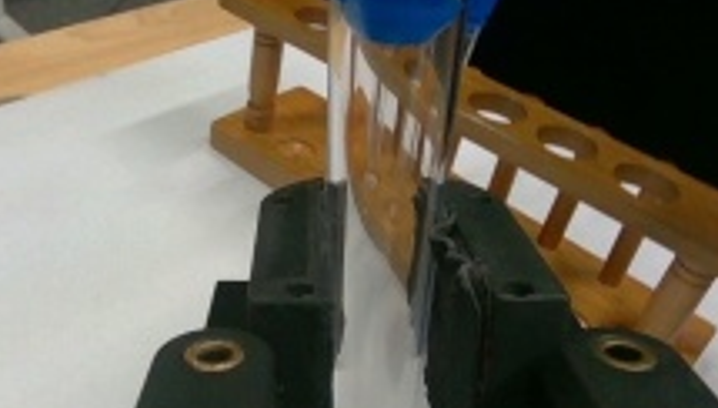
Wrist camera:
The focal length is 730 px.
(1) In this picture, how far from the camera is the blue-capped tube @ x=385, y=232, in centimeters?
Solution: Close to 7.6 centimeters.
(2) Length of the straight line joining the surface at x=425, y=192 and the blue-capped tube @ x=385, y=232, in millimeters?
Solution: Approximately 6 millimeters.
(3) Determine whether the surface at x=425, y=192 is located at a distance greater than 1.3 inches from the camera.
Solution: yes
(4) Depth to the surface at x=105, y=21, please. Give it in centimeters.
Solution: Somewhere near 50.7 centimeters.
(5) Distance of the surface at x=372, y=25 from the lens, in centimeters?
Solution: Roughly 6.4 centimeters from the viewpoint.
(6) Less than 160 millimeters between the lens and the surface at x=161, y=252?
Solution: no
